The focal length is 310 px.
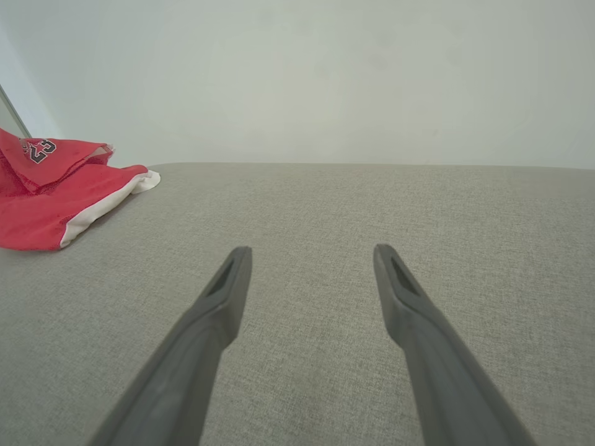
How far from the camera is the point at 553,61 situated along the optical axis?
0.396 m

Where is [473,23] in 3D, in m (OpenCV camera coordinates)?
(0.251, -0.286, 0.423)

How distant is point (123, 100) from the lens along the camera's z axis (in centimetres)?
83.9

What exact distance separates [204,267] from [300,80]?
1.469 feet

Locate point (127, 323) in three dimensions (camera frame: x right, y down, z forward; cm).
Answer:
(-13.2, 7.8, 24.0)

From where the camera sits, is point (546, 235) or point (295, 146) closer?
point (546, 235)

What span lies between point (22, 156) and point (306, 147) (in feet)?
1.490

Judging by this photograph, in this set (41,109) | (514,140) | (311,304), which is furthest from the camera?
(41,109)

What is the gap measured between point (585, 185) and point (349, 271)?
0.848 feet

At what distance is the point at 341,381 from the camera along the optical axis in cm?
16.0

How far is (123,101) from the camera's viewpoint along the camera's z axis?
2.754ft

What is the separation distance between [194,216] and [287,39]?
39.3 cm

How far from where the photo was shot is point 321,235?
27.2 centimetres

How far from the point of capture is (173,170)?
0.571m

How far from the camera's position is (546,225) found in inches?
8.81

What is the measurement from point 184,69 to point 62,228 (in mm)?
473

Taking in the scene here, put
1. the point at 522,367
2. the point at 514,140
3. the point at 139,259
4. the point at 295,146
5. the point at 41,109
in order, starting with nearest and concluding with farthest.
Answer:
the point at 522,367 < the point at 139,259 < the point at 514,140 < the point at 295,146 < the point at 41,109

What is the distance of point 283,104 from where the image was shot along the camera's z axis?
62.8cm

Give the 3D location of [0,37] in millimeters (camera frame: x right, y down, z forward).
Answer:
(-845, -529, 914)

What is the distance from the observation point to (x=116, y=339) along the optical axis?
0.230 metres

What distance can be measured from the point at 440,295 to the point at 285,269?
4.64 inches

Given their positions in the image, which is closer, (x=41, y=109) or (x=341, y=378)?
(x=341, y=378)

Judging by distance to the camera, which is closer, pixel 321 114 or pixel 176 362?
pixel 176 362
